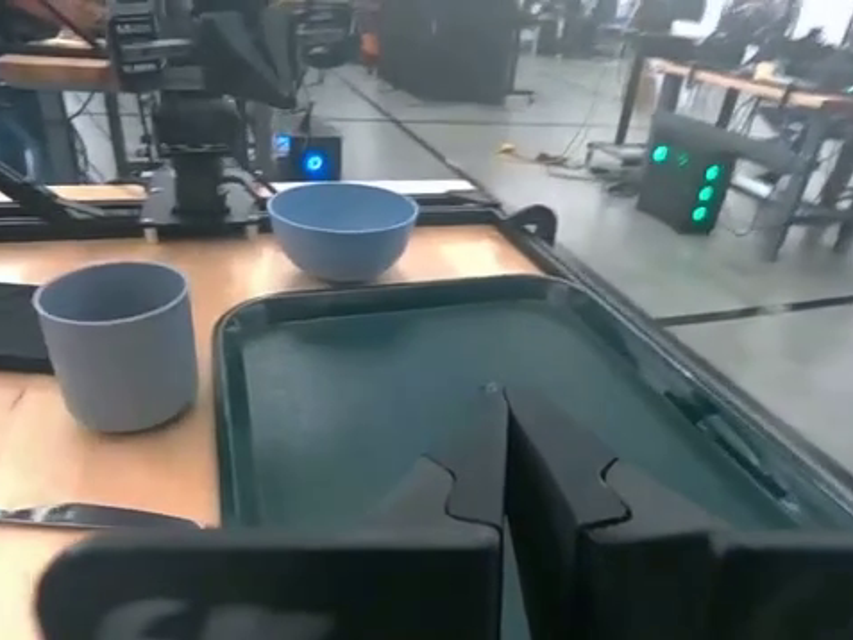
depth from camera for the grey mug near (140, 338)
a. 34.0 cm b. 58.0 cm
a. 34.0 cm
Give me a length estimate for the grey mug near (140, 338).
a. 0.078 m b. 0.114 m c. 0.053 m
b. 0.114 m
